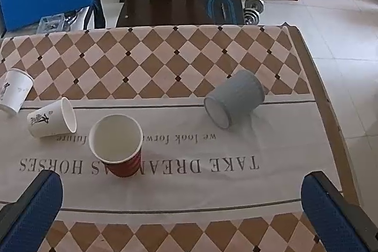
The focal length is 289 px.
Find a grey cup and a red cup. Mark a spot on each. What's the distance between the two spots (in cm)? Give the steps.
Grey cup: pixel (232, 98), depth ~ 54.4 cm
Red cup: pixel (116, 146), depth ~ 48.0 cm
Gap in the image plane ~ 22.5 cm
Depth gap = 54.4 - 48.0 = 6.4 cm
Total distance = sqrt(gap in the image plane**2 + depth gap**2) = sqrt(22.5**2 + 6.4**2) = 23.4 cm
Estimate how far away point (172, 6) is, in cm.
138.3
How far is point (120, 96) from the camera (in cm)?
63.4
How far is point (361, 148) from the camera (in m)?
1.349
